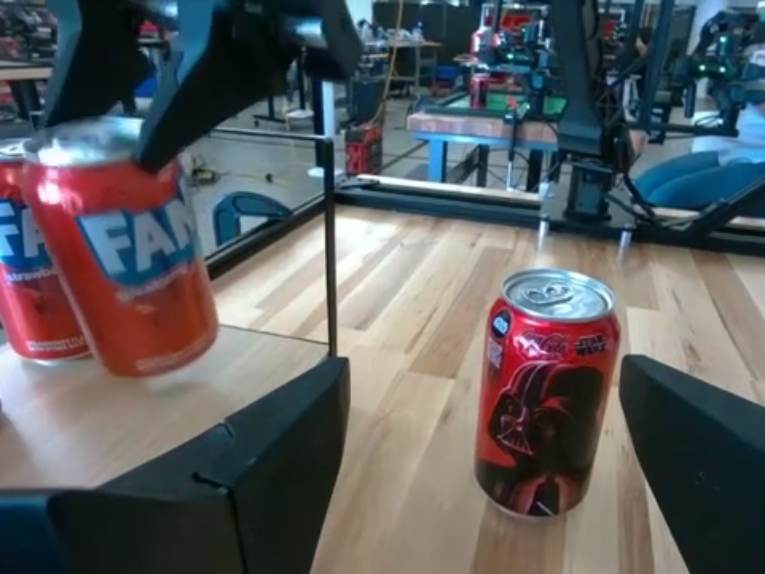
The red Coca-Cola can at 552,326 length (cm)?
12.7

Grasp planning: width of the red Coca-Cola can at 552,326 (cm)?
5.9

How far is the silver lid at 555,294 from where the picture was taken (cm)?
24.7

